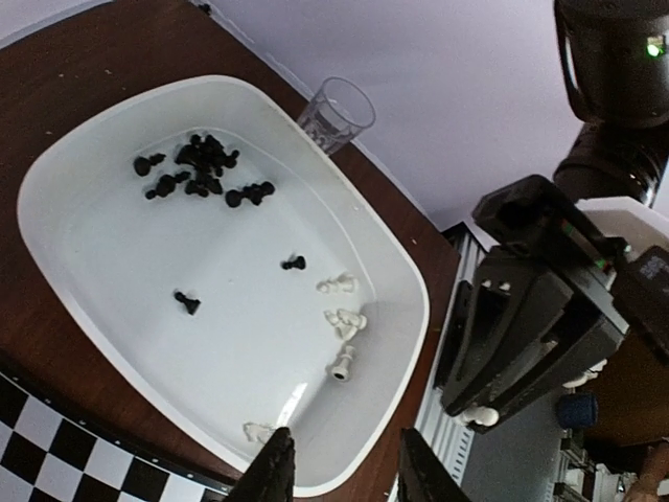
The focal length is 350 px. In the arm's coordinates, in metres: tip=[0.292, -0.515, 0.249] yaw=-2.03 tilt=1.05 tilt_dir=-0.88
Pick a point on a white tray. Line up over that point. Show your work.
White tray: at (247, 360)
Going straight down, the gripper lands at: (211, 430)
Offset right in the picture ≈ 0.048 m
Offset up in the picture ≈ 0.070 m
Picture right, in the arm's axes = (cos(yaw), sin(yaw)) = (cos(-2.03), sin(-2.03)) = (-0.443, -0.896)
Picture up, in the arm's axes = (-sin(yaw), cos(yaw)) = (0.896, -0.443)
Move = offset right × picture right + offset up × picture up = 0.048 × (-0.443, -0.896) + 0.070 × (0.896, -0.443) = (0.041, -0.074) m
Target = tip + move = (0.292, -0.515) + (0.041, -0.074) = (0.333, -0.589) m
Distance to move = √(0.041² + (-0.074)²) = 0.085 m
Already lined up (within 0.02 m)? 0.085 ≥ 0.02, so no
